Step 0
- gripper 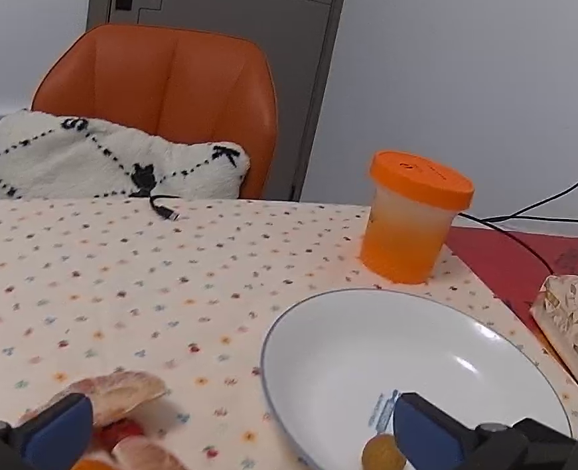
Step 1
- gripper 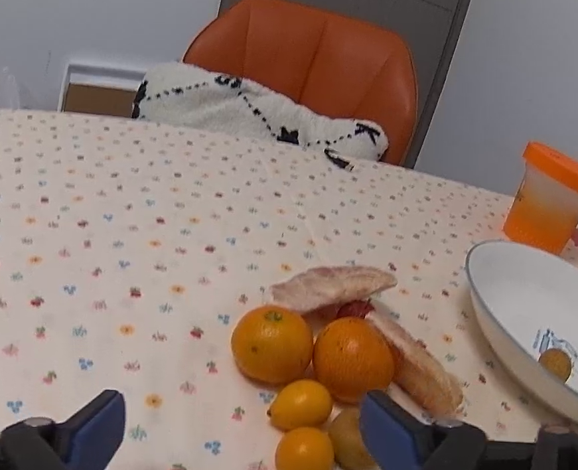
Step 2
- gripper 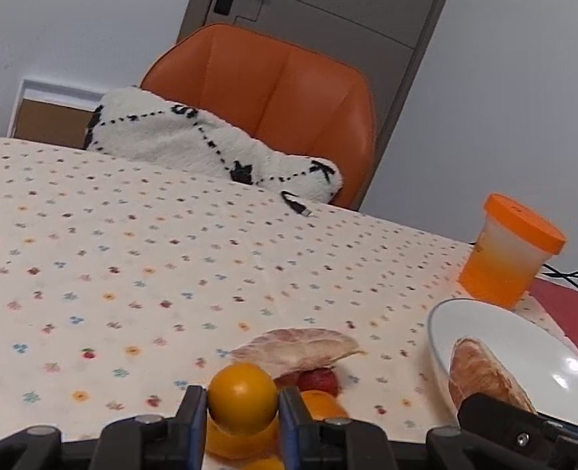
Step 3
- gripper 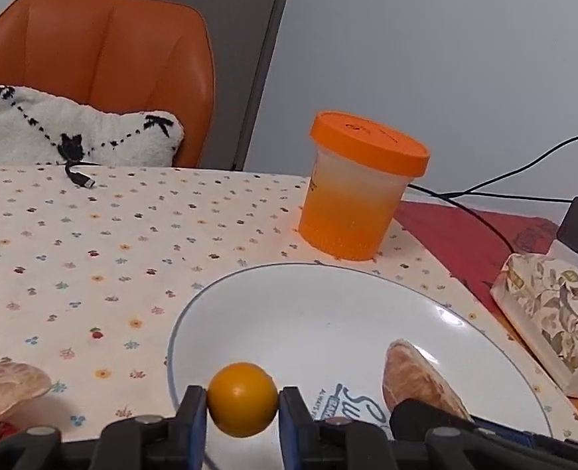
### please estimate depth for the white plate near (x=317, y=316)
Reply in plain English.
That's 294 mm.

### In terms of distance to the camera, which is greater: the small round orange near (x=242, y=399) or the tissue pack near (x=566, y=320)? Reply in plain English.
The farther one is the tissue pack.

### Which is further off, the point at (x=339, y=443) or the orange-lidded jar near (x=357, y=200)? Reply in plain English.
The orange-lidded jar near (x=357, y=200) is the more distant one.

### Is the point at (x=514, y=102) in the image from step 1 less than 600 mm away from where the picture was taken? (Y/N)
N

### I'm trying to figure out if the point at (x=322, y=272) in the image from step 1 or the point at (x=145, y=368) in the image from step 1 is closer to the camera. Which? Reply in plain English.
The point at (x=145, y=368) in the image from step 1 is the nearer one.

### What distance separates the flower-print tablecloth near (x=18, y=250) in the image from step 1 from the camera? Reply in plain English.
I'd estimate 266 mm.

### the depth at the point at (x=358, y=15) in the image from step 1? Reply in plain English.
The camera is 1619 mm from the point at (x=358, y=15) in the image from step 1.

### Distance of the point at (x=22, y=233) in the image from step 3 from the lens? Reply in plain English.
Close to 316 mm.

